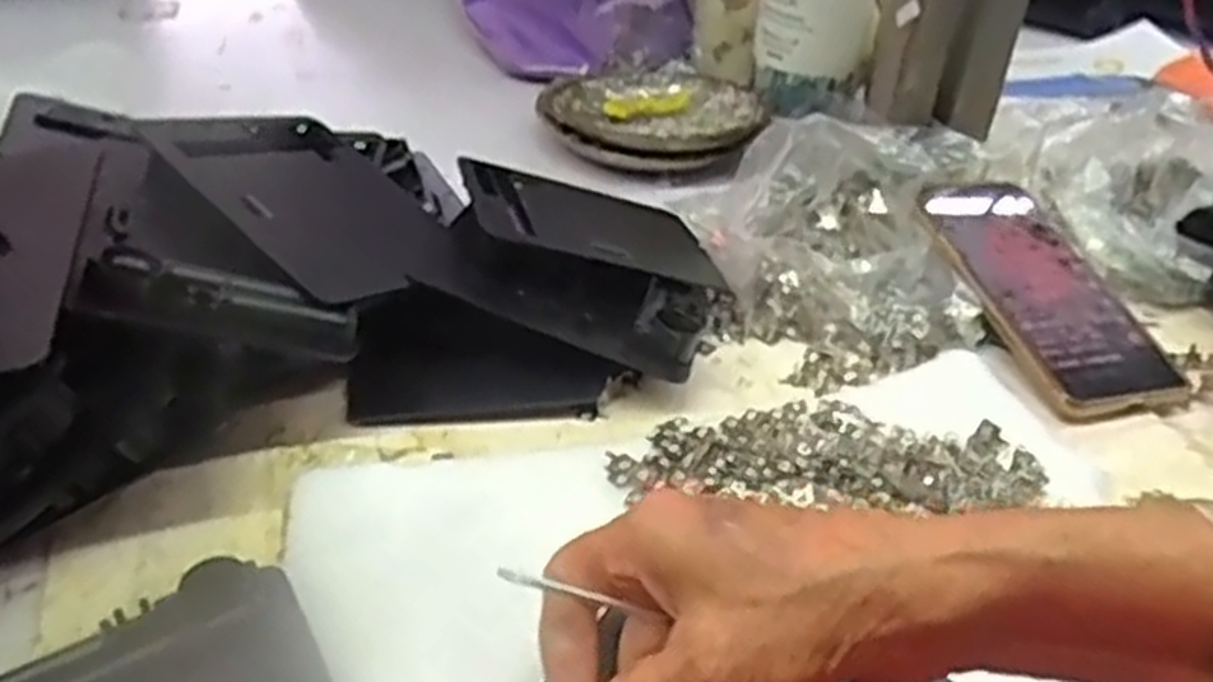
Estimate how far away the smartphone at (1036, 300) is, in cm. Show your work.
Opposite edges: (943, 185), (1130, 409)
True size across the view ~ 14.9 cm
Size in pixels = sqrt((1130 - 943)**2 + (409 - 185)**2) = 292 px
Focal length ~ 1050 px
Distance from the camera = focal length * true size / size in pixels = 1050 * 14.9 / 292 = 53.6 cm
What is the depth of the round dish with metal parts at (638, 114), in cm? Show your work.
Opposite edges: (538, 116), (769, 116)
True size across the view ~ 15.3 cm
Size in pixels = 769 - 538 = 231 px
Distance from the camera = focal length * true size / size in pixels = 1050 * 15.3 / 231 = 69.5 cm
